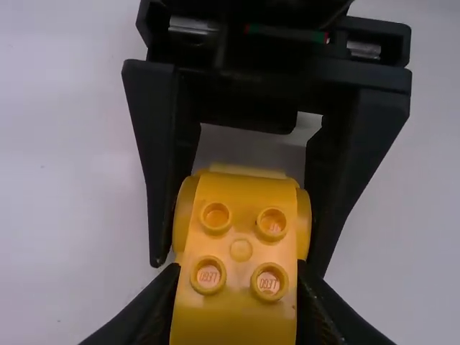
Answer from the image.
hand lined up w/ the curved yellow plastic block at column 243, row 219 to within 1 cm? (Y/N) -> N.
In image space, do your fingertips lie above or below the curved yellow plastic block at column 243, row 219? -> Below.
